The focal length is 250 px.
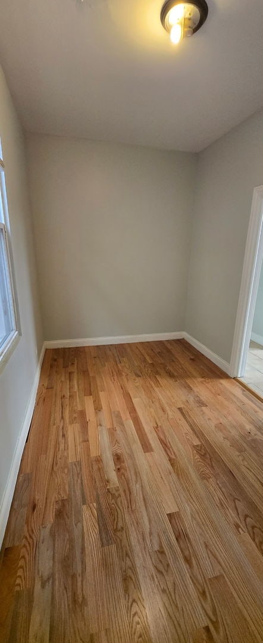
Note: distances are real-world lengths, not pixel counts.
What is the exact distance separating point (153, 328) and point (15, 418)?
233cm

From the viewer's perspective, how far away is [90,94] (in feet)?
6.33

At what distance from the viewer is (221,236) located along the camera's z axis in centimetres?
274

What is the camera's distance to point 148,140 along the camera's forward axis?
2746 millimetres

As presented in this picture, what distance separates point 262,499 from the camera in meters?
1.38

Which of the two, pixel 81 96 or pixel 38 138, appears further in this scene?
pixel 38 138

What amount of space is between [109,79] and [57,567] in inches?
113

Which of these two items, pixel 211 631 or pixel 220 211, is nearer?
pixel 211 631

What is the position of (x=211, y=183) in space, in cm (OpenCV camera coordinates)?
(91, -157, 284)

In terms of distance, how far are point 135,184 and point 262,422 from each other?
2841 mm

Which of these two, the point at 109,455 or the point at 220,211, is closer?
the point at 109,455

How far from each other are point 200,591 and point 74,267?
291 cm

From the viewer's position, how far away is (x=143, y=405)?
218 cm

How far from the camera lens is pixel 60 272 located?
3084mm

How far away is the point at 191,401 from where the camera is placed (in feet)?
7.36

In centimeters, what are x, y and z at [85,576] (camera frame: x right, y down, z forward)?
(-19, 107, 105)

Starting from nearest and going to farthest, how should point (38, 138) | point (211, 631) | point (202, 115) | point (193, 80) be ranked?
point (211, 631) → point (193, 80) → point (202, 115) → point (38, 138)

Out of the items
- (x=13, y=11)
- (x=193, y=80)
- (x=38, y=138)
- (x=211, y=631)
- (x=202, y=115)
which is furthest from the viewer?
(x=38, y=138)

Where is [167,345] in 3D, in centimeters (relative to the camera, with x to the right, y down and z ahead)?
(50, 34, 350)

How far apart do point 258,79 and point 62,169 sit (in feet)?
6.43

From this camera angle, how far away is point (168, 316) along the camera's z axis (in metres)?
3.62

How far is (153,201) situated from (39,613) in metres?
3.46

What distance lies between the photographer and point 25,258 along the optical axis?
7.63 ft
